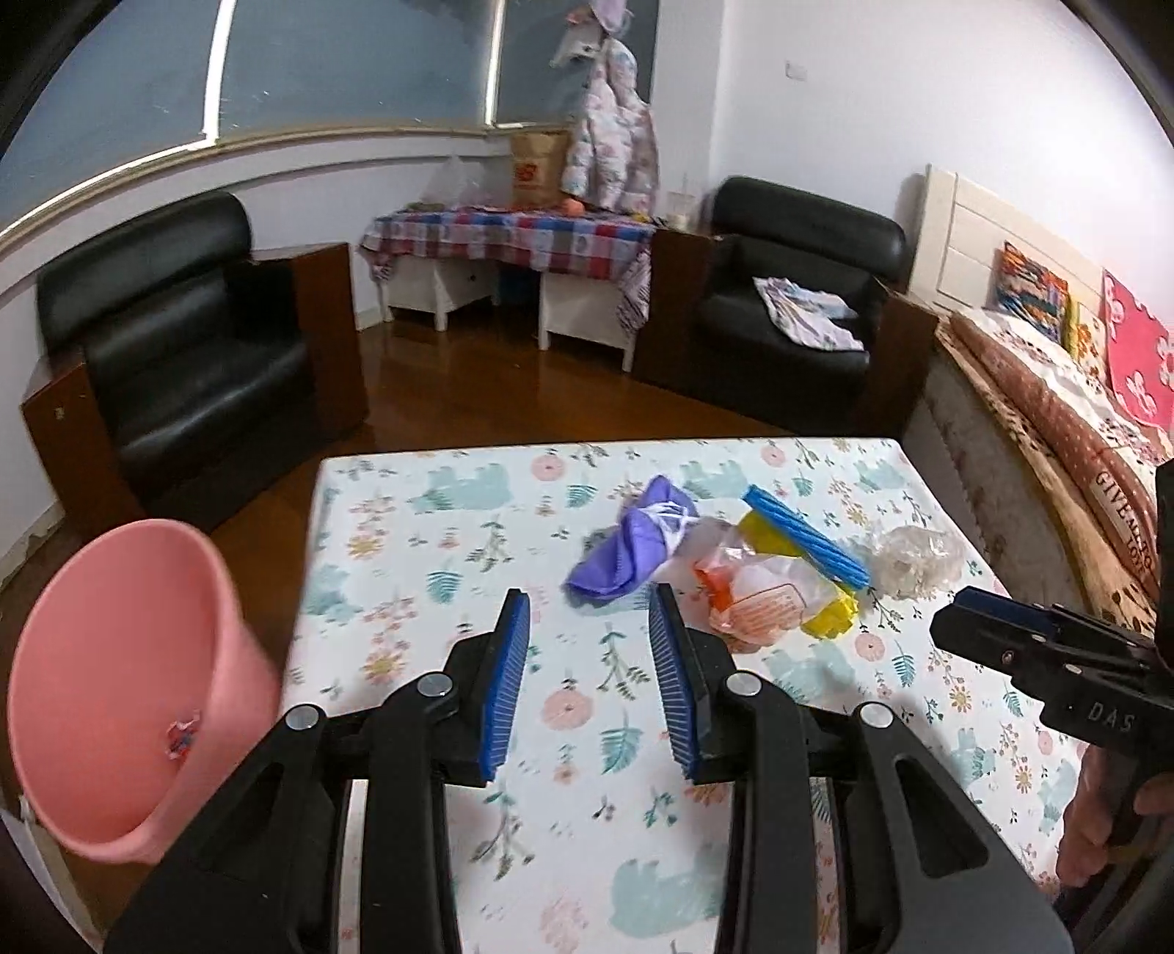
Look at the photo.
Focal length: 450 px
**Question:** 0.5 inches: is the purple wrapper wider than that?
Options: No | Yes
**Answer:** Yes

**Question:** What's the z-distance of the purple wrapper from the camera?
Options: 9.5 inches | 18.4 inches
**Answer:** 9.5 inches

**Question:** If you measured from the camera, would the floral table at [456, 558] or the chequered side table at [514, 235] be closer?
Options: the chequered side table | the floral table
**Answer:** the floral table

